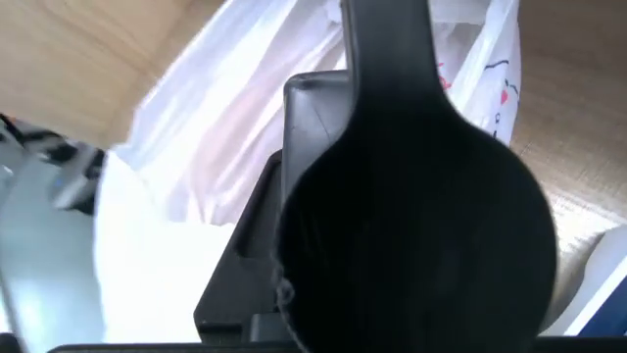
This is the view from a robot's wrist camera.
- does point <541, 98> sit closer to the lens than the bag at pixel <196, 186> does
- Yes.
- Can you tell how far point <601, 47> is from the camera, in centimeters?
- That's 22.1 centimeters.
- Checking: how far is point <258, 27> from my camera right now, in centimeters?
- 23.7 centimeters or so.
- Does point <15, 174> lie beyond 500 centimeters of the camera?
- No.
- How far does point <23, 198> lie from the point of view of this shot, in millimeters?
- It's 2000 millimeters away.
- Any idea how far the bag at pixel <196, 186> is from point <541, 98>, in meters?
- roughly 0.272 meters
